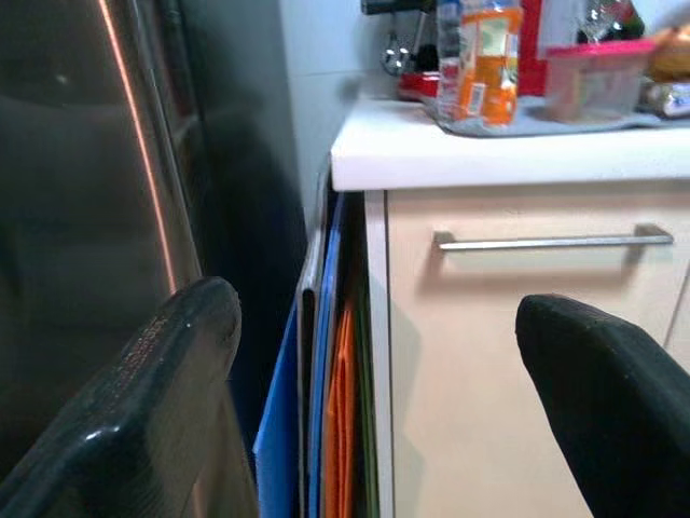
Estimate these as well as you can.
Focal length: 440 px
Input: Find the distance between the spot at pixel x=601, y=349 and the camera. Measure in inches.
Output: 2.8
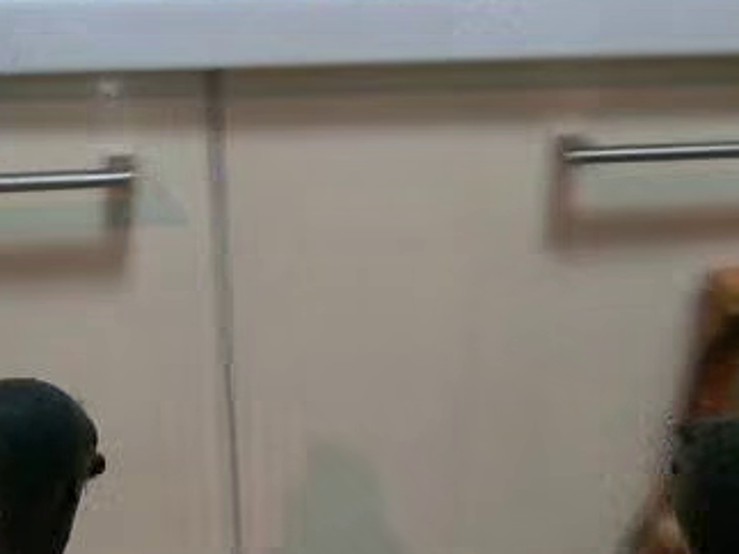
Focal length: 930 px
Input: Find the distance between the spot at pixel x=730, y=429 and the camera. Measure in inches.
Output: 3.9
